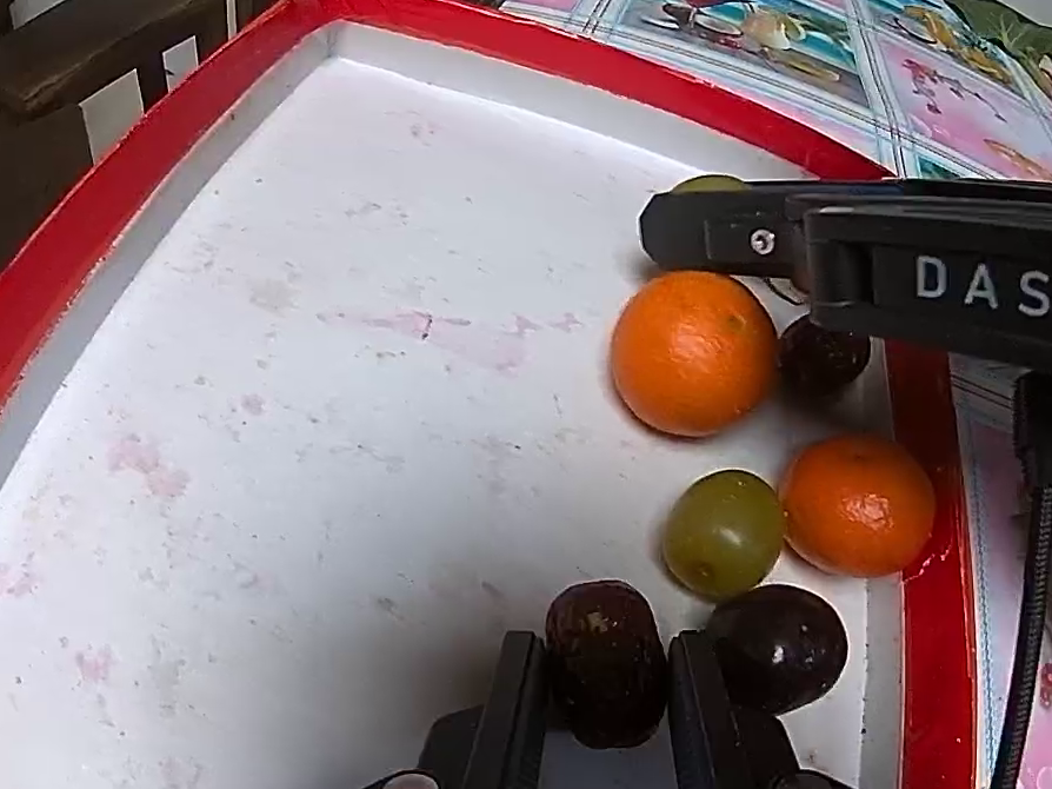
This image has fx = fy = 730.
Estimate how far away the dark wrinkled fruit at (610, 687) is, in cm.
12.6
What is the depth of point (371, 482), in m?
0.140
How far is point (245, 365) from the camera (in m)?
0.144
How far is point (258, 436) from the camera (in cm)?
13.8
